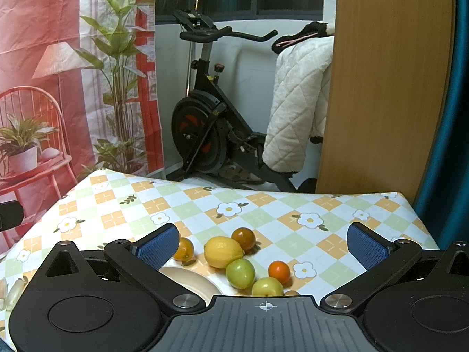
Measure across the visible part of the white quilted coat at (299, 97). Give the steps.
Physical span ≈ 50.6 cm
Edges: (289, 172), (308, 39)
Span in pixels = √((308 - 289)² + (172 - 39)²) = 134 px
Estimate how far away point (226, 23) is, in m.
1.444
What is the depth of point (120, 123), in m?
1.050
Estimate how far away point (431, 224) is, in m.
0.567
